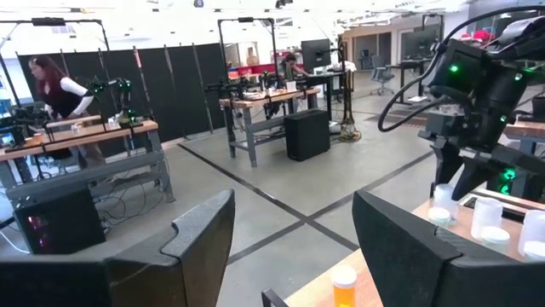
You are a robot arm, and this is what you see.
lateral correction for the white cap at (x=345, y=275) (millimeters): 66 right
camera-to-white cap at (x=345, y=275) distance (millimeters): 295
